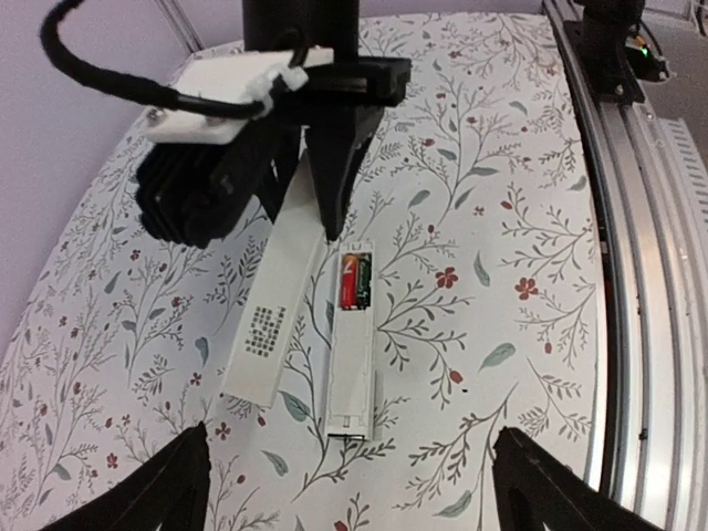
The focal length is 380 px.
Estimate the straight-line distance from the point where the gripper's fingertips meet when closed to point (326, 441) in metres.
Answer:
0.17

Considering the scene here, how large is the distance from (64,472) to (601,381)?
0.50 m

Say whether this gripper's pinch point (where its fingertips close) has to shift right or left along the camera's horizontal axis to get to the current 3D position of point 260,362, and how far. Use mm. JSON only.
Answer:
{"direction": "left", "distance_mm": 44}

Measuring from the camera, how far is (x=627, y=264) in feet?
0.81

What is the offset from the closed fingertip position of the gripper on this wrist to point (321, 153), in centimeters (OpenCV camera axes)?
(-1.4, -10.1, 7.4)

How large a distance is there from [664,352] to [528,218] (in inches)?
6.19

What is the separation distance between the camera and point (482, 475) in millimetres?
208

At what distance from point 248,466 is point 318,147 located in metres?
0.23

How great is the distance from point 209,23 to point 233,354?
2.592ft

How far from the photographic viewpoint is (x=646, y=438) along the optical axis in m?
0.18

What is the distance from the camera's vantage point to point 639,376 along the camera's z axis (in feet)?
0.67

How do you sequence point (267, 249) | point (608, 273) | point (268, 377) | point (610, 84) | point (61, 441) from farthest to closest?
point (610, 84) → point (61, 441) → point (608, 273) → point (267, 249) → point (268, 377)

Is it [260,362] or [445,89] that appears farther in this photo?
[445,89]

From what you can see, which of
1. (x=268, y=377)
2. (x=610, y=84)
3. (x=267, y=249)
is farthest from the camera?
(x=610, y=84)

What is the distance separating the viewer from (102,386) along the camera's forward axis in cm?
31.8

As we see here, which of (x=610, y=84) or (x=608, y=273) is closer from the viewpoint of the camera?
(x=608, y=273)

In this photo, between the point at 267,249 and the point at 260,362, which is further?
the point at 267,249

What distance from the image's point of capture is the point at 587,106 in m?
0.34

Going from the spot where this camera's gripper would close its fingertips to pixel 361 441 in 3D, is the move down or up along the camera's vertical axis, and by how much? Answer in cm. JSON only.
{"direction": "down", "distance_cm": 7.4}

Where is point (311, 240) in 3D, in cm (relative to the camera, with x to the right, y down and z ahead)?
(-2.1, -1.1, 20.1)

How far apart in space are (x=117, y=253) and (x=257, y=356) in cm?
34.3

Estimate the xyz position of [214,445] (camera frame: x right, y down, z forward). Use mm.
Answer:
(-109, 147, 263)

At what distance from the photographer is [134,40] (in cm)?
57.6

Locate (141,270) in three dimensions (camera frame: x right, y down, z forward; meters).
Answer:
(-0.237, 0.011, 0.382)

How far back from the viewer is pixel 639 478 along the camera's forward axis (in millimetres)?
172

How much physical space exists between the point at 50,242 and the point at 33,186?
9.6 centimetres

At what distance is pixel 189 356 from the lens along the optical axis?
1.018 feet
